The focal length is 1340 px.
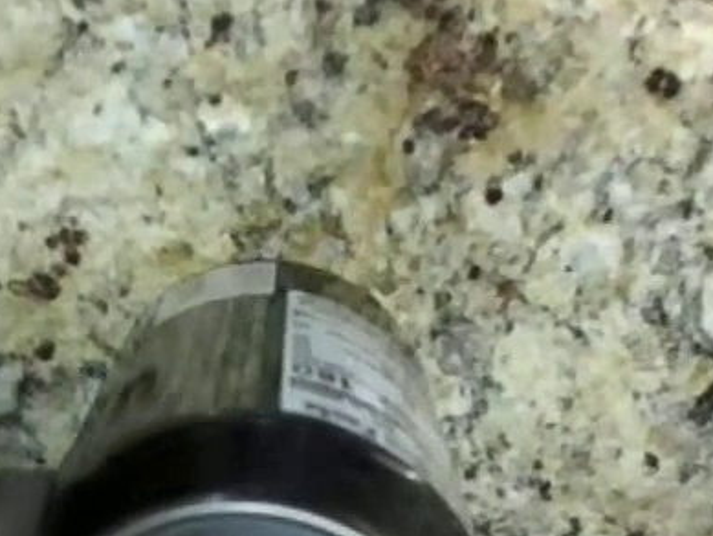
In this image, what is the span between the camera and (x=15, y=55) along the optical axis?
256 millimetres

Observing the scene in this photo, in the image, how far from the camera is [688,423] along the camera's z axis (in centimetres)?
30.5

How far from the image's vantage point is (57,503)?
16.2 centimetres

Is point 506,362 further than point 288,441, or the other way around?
point 506,362

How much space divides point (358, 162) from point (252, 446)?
121 mm

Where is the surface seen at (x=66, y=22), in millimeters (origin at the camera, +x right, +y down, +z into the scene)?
(-56, -47, 257)

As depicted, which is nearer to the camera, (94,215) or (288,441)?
(288,441)

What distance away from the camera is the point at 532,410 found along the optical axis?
11.74 inches

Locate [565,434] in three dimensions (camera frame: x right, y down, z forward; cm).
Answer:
(4.5, 3.7, 30.1)

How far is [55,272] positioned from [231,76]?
0.174 feet

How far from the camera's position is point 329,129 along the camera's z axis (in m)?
0.27

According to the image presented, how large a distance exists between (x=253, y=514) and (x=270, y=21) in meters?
0.14

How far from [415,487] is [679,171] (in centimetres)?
14.2

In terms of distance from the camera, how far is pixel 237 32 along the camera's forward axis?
263 millimetres

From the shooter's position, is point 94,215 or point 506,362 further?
point 506,362

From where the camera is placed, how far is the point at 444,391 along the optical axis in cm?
29.3

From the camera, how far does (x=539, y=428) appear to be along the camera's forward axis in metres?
0.30

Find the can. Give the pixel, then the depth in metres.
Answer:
(255,452), 0.161 metres
